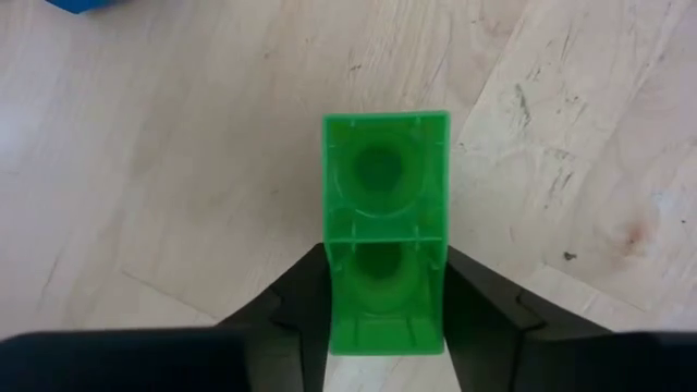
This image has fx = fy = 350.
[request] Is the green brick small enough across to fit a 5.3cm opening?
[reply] Yep.
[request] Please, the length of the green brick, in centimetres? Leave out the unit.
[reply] 6.3
